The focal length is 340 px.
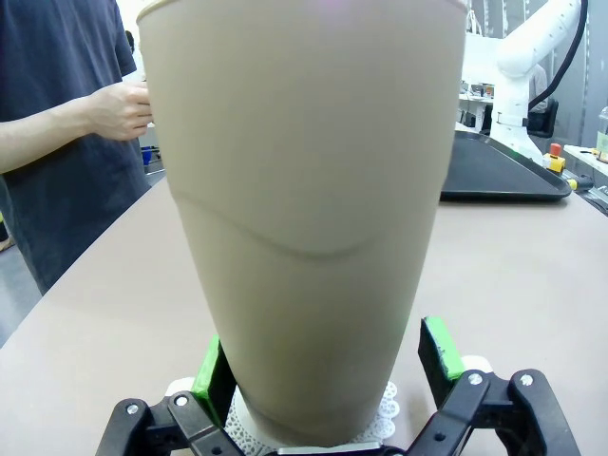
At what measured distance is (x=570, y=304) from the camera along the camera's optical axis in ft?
0.638

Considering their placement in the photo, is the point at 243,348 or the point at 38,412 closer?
the point at 243,348

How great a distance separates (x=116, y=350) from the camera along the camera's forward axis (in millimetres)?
179

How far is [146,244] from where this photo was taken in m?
0.290

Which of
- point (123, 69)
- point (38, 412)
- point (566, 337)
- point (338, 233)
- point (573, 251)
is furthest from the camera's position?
point (123, 69)

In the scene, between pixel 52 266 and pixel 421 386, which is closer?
pixel 421 386

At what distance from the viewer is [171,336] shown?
192 millimetres

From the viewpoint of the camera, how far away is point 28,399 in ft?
0.444

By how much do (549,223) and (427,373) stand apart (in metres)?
0.292

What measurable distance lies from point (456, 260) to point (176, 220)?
261mm

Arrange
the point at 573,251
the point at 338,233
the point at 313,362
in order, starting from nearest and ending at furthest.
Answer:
the point at 338,233 < the point at 313,362 < the point at 573,251

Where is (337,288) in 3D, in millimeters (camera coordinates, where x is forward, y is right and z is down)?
(70, 7, 12)

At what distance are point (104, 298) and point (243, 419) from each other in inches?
6.06

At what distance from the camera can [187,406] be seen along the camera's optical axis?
86 millimetres

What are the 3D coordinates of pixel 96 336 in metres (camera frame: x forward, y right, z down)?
(0.187, -0.132, 0.068)

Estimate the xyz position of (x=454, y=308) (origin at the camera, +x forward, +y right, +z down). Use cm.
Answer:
(20.7, 10.0, 5.1)

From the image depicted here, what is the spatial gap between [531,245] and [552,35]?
0.779m

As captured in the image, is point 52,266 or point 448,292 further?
point 52,266

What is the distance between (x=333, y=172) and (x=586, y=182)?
3.554 ft

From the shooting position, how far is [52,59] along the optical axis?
374 mm

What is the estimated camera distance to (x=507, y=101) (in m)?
0.791

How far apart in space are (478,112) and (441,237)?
2489 mm

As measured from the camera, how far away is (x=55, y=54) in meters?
0.376
